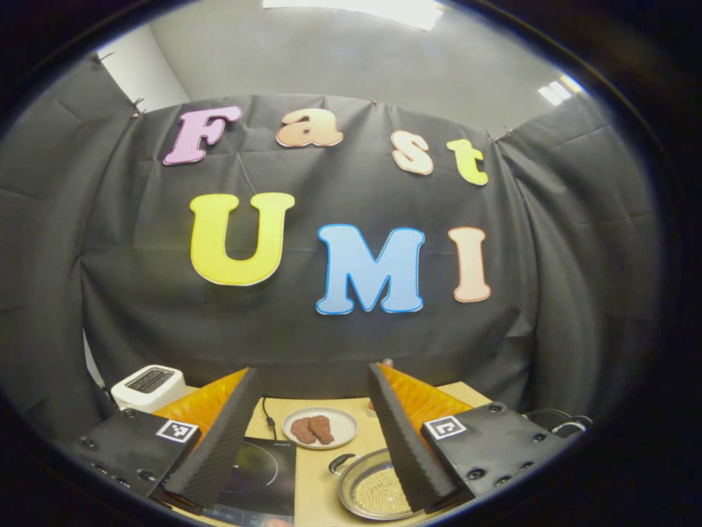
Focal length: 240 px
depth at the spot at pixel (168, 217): 60 cm
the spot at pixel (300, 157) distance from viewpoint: 74 cm
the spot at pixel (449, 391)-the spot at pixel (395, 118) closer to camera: the spot at pixel (449, 391)
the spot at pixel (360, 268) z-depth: 75 cm
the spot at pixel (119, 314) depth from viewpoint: 53 cm
